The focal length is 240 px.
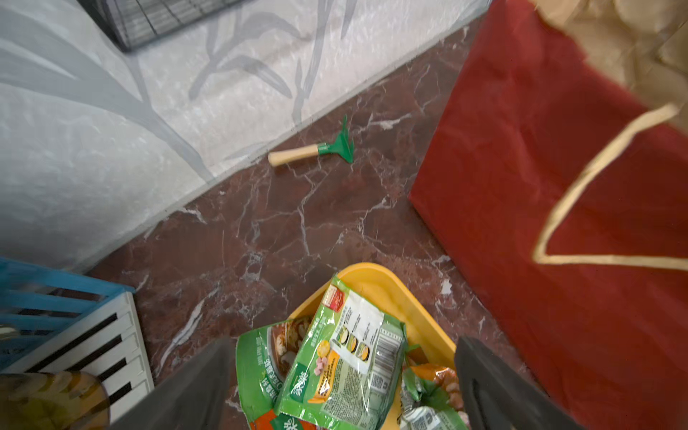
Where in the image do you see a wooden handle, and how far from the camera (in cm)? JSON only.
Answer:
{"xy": [312, 151], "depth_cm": 43.1}

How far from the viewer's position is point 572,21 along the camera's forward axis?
13.0cm

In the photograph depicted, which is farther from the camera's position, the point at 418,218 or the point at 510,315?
the point at 418,218

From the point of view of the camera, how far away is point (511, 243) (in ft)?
0.690

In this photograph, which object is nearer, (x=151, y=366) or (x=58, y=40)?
(x=58, y=40)

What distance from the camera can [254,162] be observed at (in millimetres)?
453

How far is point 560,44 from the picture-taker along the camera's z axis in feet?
0.436

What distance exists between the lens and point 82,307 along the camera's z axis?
330 mm

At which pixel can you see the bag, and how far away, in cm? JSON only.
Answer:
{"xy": [520, 186], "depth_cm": 17.9}

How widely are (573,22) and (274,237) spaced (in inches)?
14.62

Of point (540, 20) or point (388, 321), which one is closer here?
point (540, 20)

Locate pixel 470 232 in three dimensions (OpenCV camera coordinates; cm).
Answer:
(14.1, 1.9, 26.5)

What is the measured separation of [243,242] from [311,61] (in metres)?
0.323

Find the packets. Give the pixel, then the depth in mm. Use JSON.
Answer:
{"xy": [335, 372], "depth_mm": 251}

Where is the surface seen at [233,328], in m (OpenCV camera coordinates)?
(-0.151, 0.149, 0.333)

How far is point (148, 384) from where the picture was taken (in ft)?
0.981

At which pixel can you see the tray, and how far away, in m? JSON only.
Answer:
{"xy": [376, 279], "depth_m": 0.307}

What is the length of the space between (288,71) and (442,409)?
48.5 cm

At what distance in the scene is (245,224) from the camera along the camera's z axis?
0.400m

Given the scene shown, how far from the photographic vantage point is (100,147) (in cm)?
32.7

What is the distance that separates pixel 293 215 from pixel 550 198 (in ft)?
1.065
